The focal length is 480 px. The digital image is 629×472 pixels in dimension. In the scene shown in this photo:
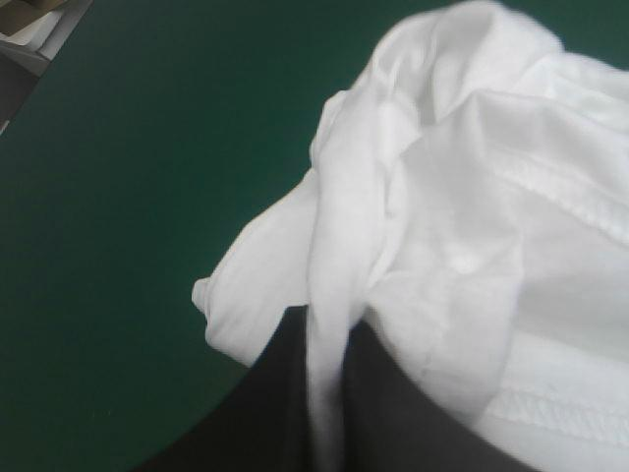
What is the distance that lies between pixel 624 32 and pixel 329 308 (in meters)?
0.203

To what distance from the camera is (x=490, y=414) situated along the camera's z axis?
116 millimetres

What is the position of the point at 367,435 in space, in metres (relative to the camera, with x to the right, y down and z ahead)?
(0.007, 0.031, 0.068)

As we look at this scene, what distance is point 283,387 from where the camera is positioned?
8.1cm

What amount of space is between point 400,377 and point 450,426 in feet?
0.052

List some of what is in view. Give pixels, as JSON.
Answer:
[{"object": "T-shirt", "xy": [471, 247]}]

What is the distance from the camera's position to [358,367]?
8.8cm

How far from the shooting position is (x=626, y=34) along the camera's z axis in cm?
21.8

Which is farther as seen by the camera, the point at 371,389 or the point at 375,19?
the point at 375,19

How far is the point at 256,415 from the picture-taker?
0.241 ft

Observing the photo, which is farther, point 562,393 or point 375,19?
point 375,19

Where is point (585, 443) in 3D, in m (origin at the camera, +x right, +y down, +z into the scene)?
(0.061, 0.052, 0.111)

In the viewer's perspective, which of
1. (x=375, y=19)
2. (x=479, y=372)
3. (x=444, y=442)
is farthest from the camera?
(x=375, y=19)

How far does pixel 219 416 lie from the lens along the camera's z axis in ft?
0.241

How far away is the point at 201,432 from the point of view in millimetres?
69

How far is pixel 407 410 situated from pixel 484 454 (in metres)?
0.015

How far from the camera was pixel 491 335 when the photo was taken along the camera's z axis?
11.5cm

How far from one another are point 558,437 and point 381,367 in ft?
0.182
